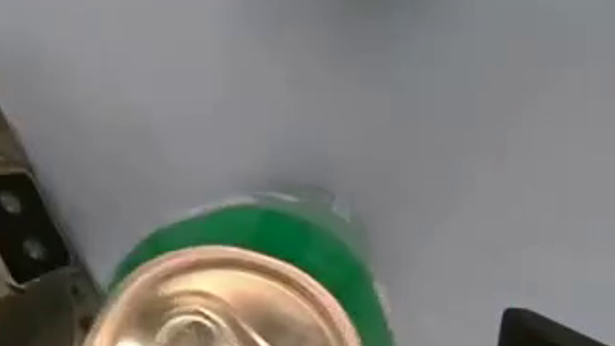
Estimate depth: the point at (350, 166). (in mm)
approximately 215 mm
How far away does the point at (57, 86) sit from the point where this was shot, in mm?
approximately 221 mm
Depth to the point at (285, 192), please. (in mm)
approximately 216 mm
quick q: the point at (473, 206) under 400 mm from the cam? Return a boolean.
true
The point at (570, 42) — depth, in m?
approximately 0.21 m
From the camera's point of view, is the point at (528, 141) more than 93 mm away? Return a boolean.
true
